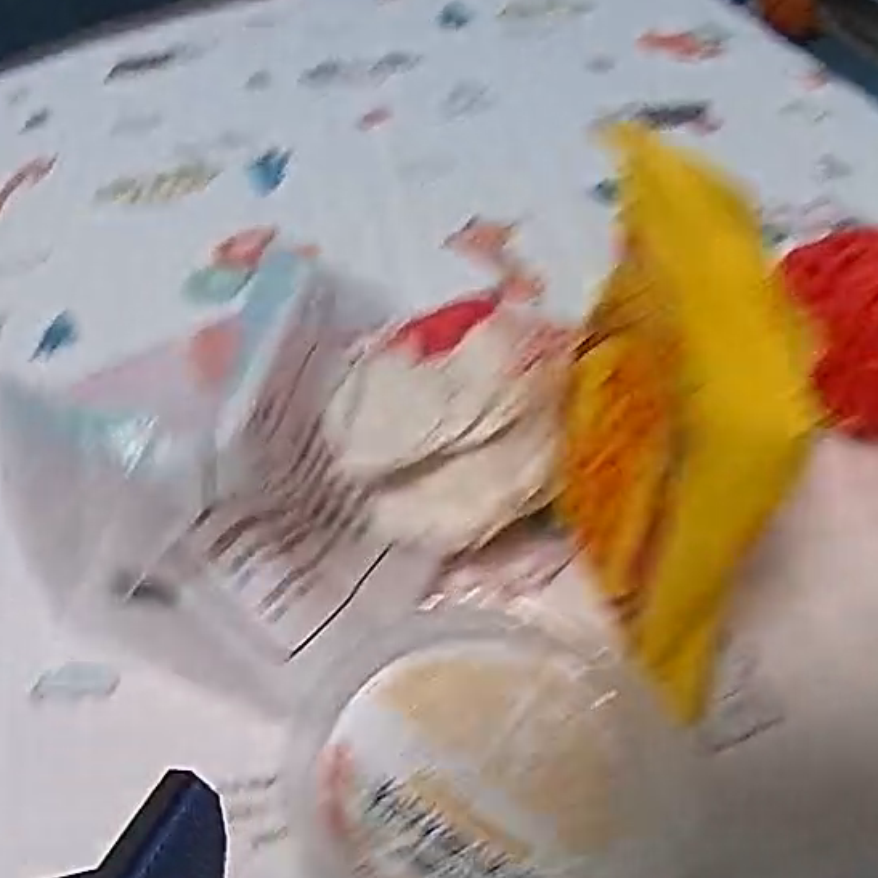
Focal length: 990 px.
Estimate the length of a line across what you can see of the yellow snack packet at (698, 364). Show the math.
Real size ≈ 9.7 cm
Edge pixels: (650, 675), (728, 180)
Apparent size = √((728 − 650)² + (675 − 180)²) = 501 px
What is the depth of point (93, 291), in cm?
30.1
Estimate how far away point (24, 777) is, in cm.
19.1
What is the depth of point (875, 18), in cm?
108.6
